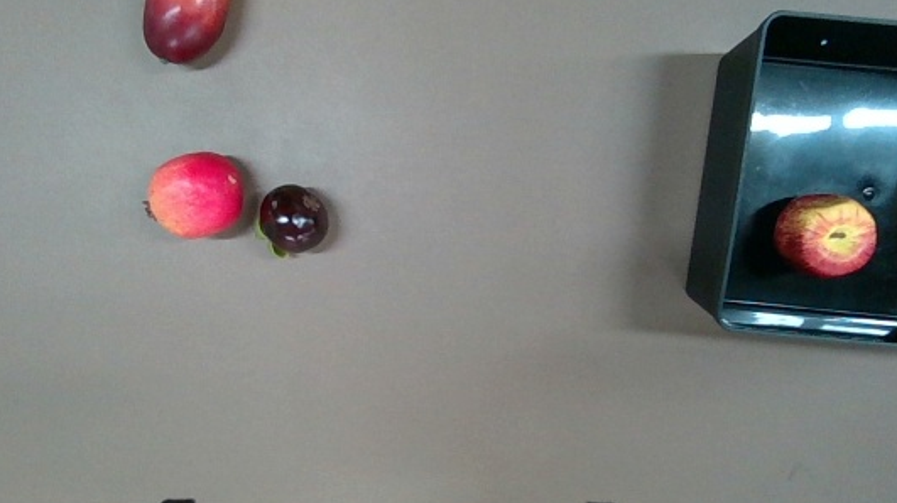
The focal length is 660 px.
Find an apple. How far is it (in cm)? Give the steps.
Pixel: (825, 232)
Endpoints: (826, 194), (826, 277)
Apparent size = 277 − 194 = 83 px
Real size ≈ 6.9 cm
Depth = focal length × real size ÷ apparent size = 660 × 6.9 ÷ 83 = 54.9 cm
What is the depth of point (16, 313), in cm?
63.7
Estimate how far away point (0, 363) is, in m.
0.646
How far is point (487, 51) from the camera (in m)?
0.582
